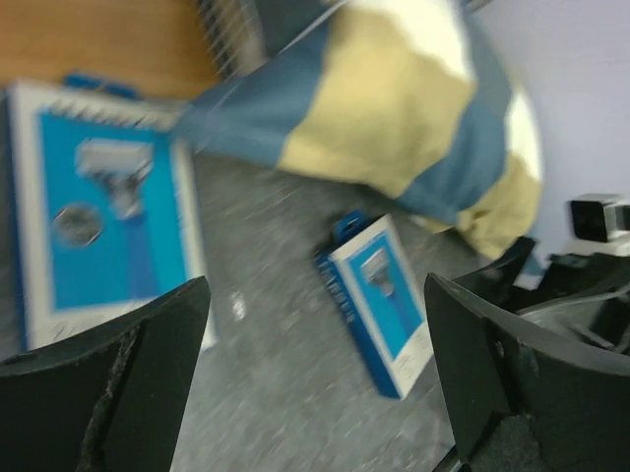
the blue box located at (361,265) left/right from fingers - right by 2 inches
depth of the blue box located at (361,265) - 17 inches
